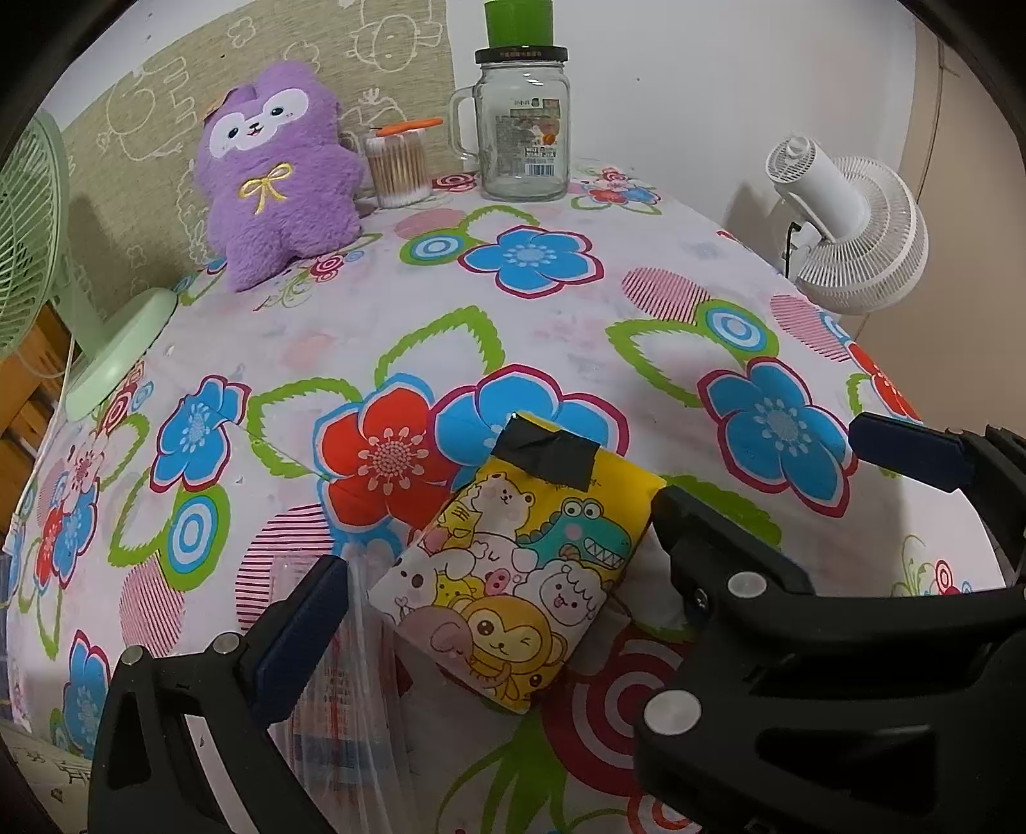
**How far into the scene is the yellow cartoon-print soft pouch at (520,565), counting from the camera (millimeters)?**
Its depth is about 94 millimeters.

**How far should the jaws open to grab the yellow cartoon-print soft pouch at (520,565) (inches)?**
The yellow cartoon-print soft pouch at (520,565): about 1.9 inches.

